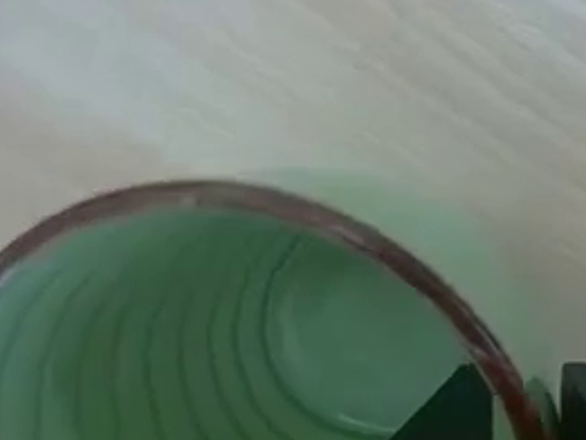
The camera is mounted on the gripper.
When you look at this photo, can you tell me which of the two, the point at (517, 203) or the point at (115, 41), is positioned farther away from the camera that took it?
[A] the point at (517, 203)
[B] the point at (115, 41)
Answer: B
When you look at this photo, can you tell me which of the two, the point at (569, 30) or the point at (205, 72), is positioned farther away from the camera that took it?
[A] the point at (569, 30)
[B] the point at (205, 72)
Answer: B
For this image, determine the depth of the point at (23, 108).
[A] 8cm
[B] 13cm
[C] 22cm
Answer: C
